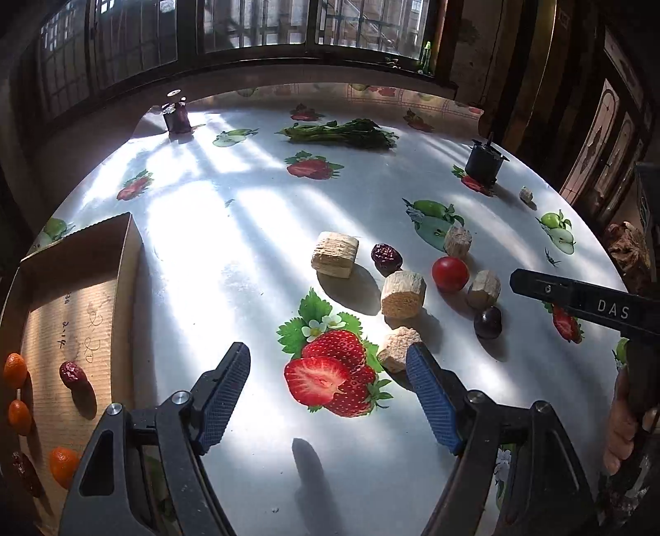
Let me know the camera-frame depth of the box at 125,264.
155 millimeters

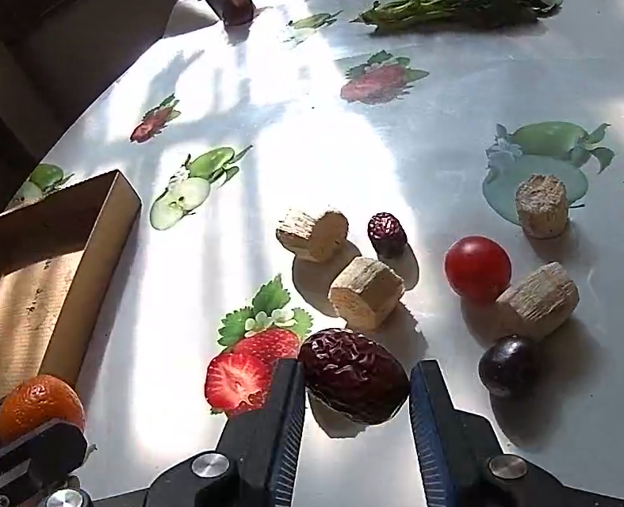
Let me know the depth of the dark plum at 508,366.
174 millimeters

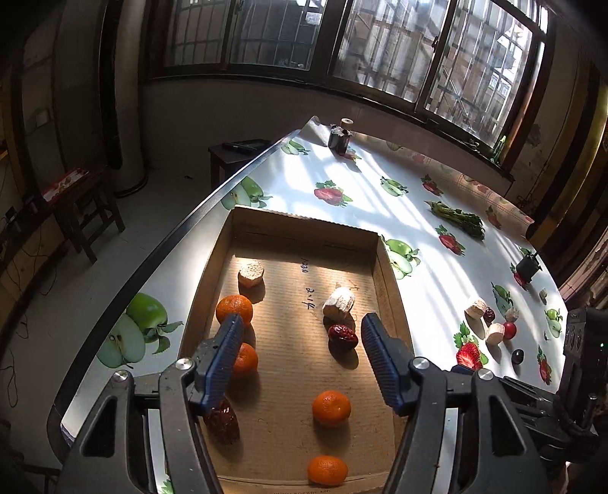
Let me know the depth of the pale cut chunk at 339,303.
233 millimeters

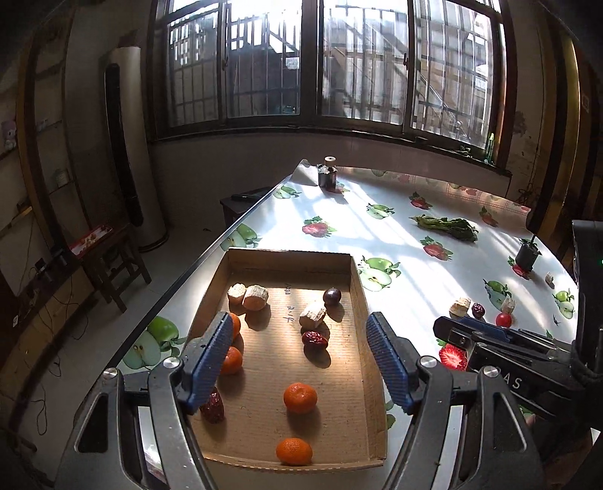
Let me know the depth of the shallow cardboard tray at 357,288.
316 millimeters

